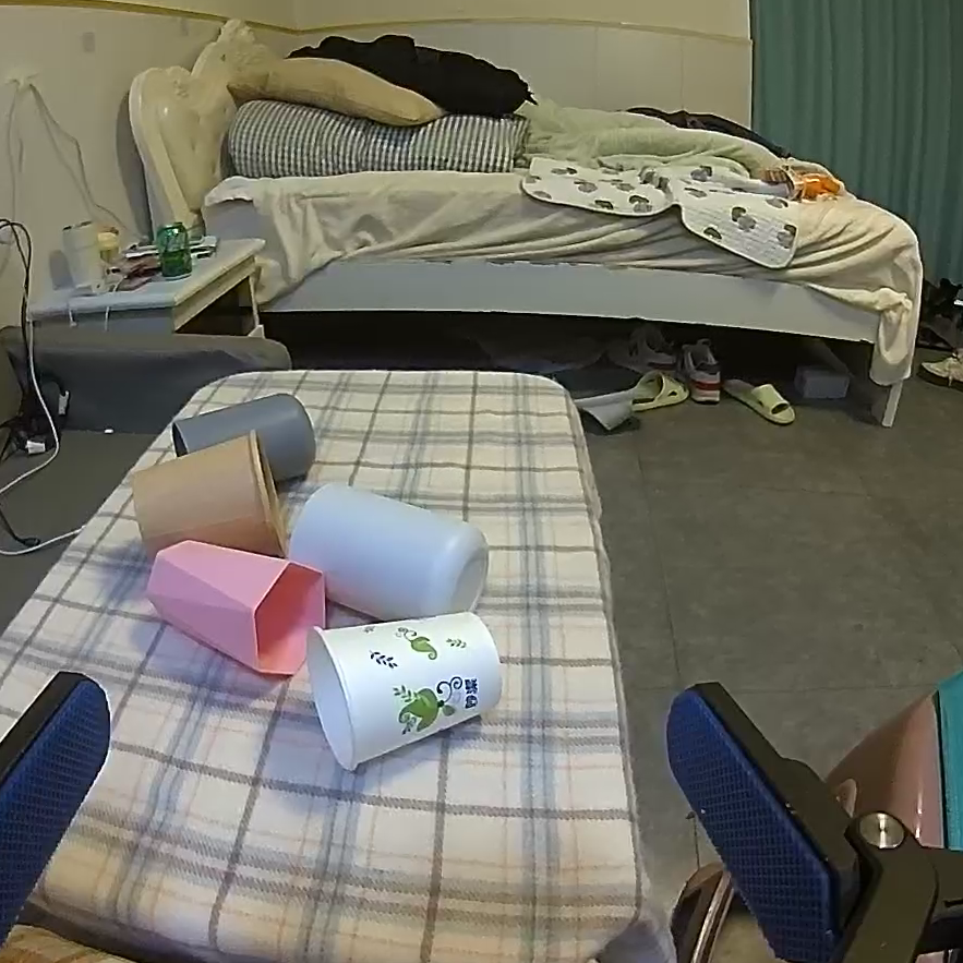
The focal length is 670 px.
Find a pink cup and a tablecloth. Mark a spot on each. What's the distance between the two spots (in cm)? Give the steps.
Pink cup: at (232, 600), depth ≈ 34.7 cm
Tablecloth: at (393, 844), depth ≈ 27.9 cm
Difference in the image plane ≈ 13.5 cm
Depth difference = 34.7 - 27.9 = 6.8 cm
Distance = √(difference in the image plane² + depth difference²) = √(13.5² + 6.8²) = 15.1 cm
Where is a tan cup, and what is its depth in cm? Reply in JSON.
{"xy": [201, 502], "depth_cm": 41.9}
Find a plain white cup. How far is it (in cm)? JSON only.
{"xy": [385, 549], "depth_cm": 37.0}
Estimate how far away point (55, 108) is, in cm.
125.1
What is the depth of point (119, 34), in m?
1.420
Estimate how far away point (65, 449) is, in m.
1.056
